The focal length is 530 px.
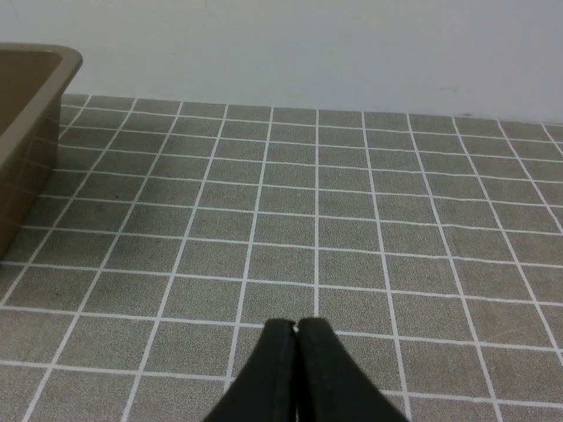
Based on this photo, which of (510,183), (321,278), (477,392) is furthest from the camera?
(510,183)

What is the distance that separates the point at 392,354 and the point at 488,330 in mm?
69

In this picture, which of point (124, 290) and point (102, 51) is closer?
point (124, 290)

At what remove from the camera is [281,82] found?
594 millimetres

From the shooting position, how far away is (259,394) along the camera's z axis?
0.272ft

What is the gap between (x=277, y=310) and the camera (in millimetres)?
348

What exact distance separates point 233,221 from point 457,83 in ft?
1.041

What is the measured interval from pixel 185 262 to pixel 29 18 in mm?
358

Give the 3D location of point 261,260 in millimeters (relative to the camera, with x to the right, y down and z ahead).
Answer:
(-15, 36, 389)

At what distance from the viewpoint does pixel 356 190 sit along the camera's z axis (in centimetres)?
47.4

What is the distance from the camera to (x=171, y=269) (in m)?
0.377

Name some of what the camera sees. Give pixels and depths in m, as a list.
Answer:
- box [9, 147]: 0.319 m

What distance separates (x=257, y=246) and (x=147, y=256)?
3.21 inches

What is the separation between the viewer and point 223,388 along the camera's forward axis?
0.973 feet

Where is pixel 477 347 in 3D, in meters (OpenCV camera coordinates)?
(0.120, 0.084, 0.328)

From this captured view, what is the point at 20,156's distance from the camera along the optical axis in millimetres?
359

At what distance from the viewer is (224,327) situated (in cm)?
33.3

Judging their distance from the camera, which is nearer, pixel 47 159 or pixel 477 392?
pixel 477 392
